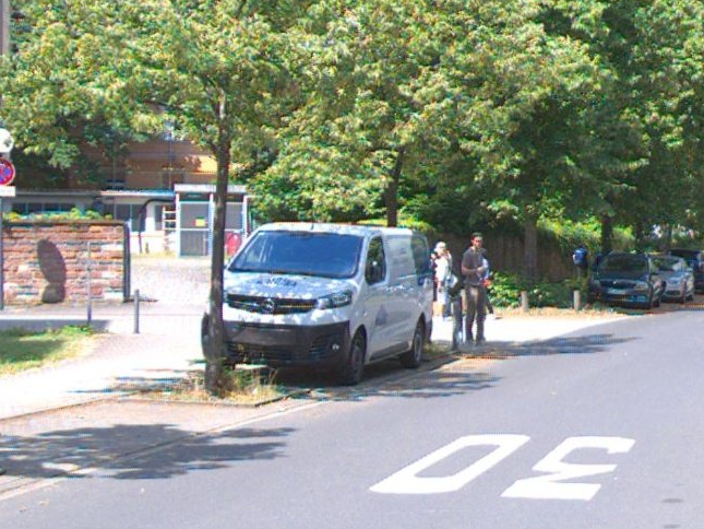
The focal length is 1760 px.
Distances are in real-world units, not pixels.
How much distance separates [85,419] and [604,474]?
6354 millimetres

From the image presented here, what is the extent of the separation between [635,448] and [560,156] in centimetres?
2922

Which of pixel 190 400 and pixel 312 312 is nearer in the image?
pixel 190 400

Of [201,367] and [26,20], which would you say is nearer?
[26,20]

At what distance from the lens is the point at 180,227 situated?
74.1 m

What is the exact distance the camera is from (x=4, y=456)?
1402 centimetres

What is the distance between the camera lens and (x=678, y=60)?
51887 millimetres

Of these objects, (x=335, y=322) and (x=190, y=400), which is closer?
(x=190, y=400)

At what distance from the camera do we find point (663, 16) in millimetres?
44017

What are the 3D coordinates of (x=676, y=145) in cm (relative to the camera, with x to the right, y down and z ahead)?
(952, -334, 5147)

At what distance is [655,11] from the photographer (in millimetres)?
44146

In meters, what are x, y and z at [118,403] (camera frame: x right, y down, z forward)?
(-2.31, 1.34, 18.38)

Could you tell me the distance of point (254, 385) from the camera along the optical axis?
2002 centimetres

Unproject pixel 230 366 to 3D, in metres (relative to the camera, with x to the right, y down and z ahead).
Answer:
(-1.32, 1.07, 20.00)

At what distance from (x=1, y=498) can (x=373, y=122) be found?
1536 centimetres

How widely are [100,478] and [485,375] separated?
11130mm

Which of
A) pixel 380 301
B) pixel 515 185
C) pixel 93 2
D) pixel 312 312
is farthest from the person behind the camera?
pixel 515 185

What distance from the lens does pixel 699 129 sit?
53.2 metres

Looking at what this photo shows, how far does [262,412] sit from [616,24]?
94.3ft

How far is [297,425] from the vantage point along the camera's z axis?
1642cm

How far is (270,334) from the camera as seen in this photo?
21685 millimetres

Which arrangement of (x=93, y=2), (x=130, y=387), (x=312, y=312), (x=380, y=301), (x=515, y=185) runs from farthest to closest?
1. (x=515, y=185)
2. (x=380, y=301)
3. (x=312, y=312)
4. (x=130, y=387)
5. (x=93, y=2)

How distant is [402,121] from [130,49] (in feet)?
25.1
